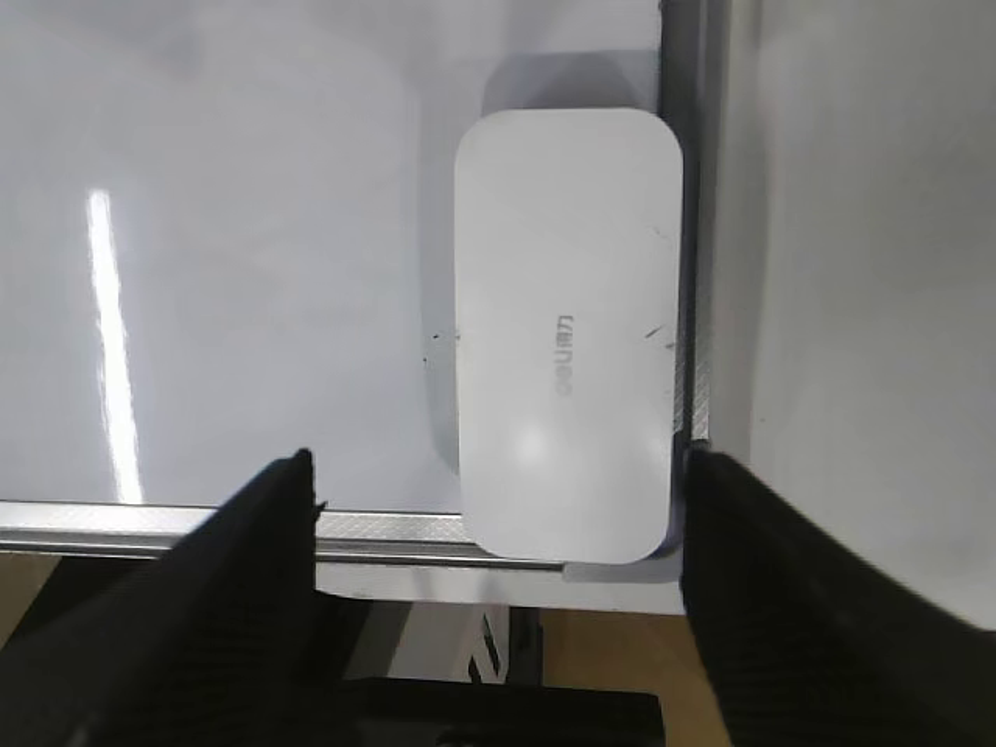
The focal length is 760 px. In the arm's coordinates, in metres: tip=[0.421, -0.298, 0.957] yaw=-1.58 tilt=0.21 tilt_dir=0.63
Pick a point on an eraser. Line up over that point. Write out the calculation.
Eraser: at (568, 335)
Going straight down, the gripper lands at: (530, 348)
Error right in the image ≈ 0.010 m
Error up in the image ≈ 0.004 m
Image right, in the arm's axes = (cos(yaw), sin(yaw)) = (cos(-1.58), sin(-1.58)) = (-0.009, -1.000)
Image up, in the arm's axes = (-sin(yaw), cos(yaw)) = (1.000, -0.009)
Move = error right × image right + error up × image up = 0.010 × (-0.009, -1.000) + 0.004 × (1.000, -0.009) = (0.004, -0.010) m
New position = tip + move = (0.421, -0.298) + (0.004, -0.010) = (0.425, -0.308) m
Distance to move = √(0.004² + (-0.010)²) = 0.011 m
Already lined up (within 0.02 m)? 0.011 < 0.02, so yes
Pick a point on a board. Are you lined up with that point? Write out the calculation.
Board: at (234, 234)
Going straight down, the gripper lands at: (530, 348)
Error right in the image ≈ -0.099 m
Error up in the image ≈ 0.026 m
Image right, in the arm's axes = (cos(yaw), sin(yaw)) = (cos(-1.58), sin(-1.58)) = (-0.009, -1.000)
Image up, in the arm's axes = (-sin(yaw), cos(yaw)) = (1.000, -0.009)
Move = error right × image right + error up × image up = -0.099 × (-0.009, -1.000) + 0.026 × (1.000, -0.009) = (0.027, 0.099) m
New position = tip + move = (0.421, -0.298) + (0.027, 0.099) = (0.448, -0.199) m
Distance to move = √(0.027² + 0.099²) = 0.103 m
Lined up (within 0.02 m)? 0.103 ≥ 0.02, so no
